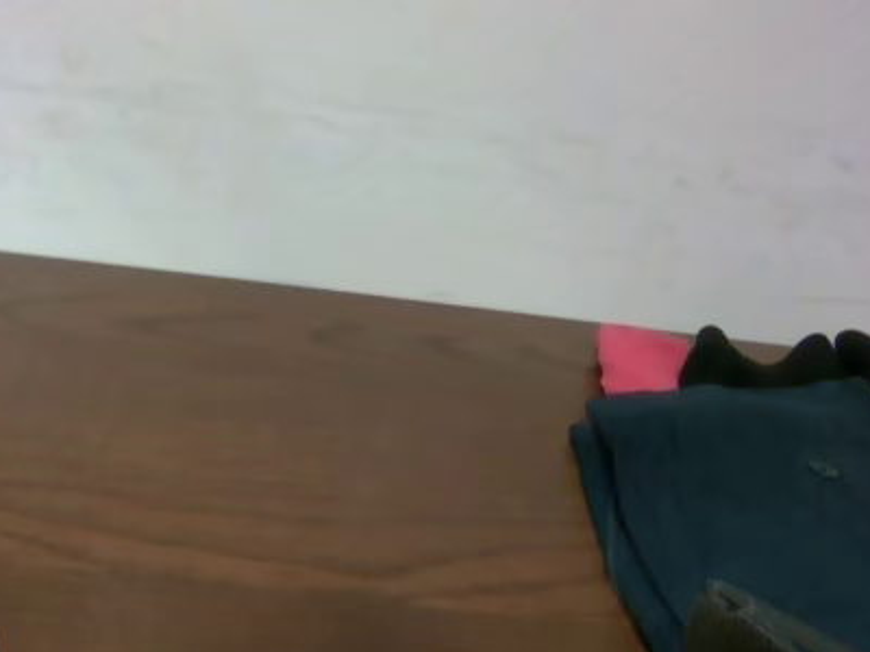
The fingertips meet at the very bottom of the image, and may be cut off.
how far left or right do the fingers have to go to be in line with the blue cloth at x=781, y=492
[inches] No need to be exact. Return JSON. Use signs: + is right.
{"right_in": 9}
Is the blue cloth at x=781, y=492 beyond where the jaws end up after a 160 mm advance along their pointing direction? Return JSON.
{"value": true}
